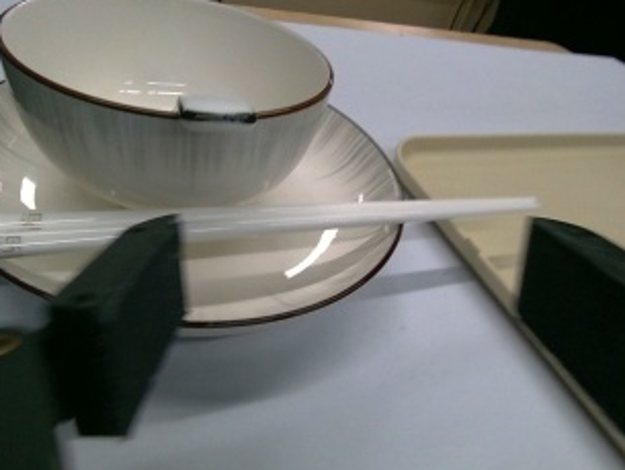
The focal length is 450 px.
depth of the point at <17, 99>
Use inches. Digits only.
5
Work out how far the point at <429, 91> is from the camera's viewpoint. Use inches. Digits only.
16
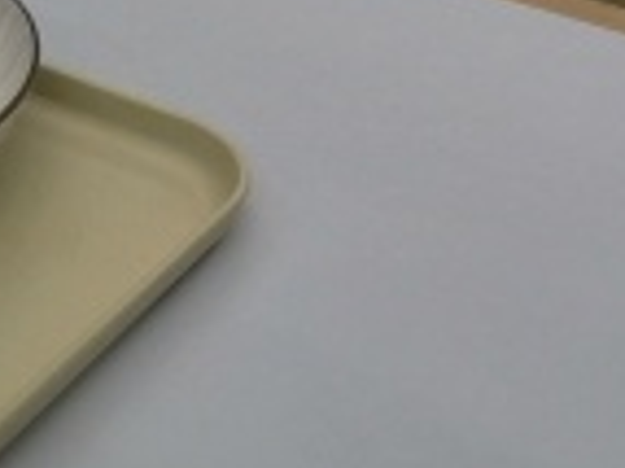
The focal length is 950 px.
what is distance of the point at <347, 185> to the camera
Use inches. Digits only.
11
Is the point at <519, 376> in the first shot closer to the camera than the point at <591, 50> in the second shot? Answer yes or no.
Yes
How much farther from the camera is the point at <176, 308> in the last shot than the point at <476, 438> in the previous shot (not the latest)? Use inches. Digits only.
3
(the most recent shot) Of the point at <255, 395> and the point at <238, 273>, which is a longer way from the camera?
point at <238, 273>
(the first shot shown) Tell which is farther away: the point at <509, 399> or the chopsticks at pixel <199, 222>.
point at <509, 399>
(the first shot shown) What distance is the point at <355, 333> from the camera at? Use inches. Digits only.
7
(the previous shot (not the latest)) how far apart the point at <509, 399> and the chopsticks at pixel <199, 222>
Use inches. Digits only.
5
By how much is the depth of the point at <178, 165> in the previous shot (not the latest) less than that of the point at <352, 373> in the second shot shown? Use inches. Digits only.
4
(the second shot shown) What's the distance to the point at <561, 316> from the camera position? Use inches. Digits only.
10
